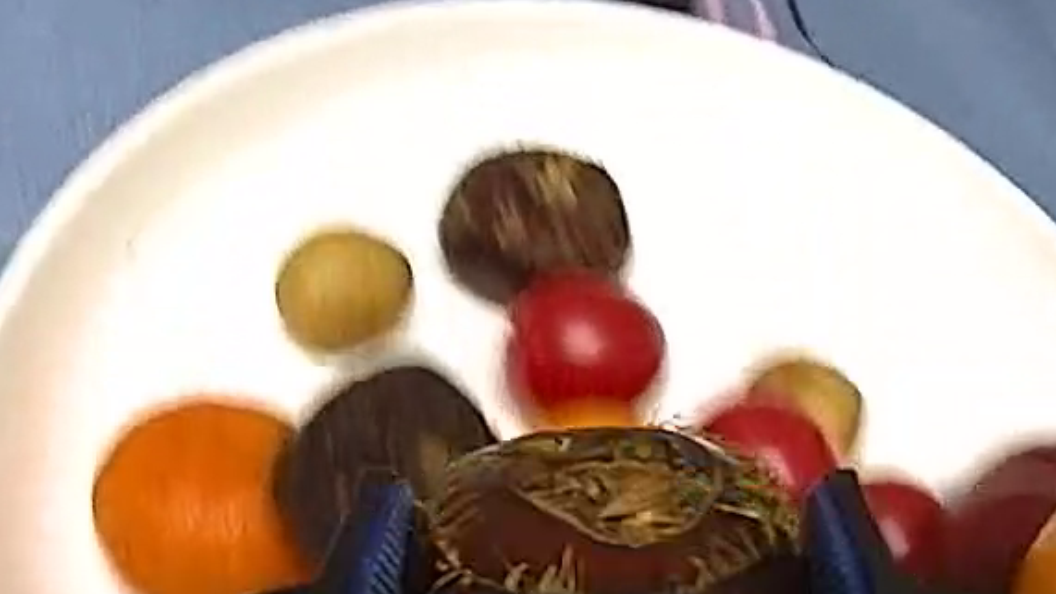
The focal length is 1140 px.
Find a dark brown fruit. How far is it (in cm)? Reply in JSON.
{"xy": [614, 580], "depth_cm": 10.1}
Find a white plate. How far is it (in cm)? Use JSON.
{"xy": [1001, 206], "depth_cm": 27.3}
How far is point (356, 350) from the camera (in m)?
0.228
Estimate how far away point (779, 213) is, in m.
0.282
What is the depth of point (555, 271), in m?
0.233
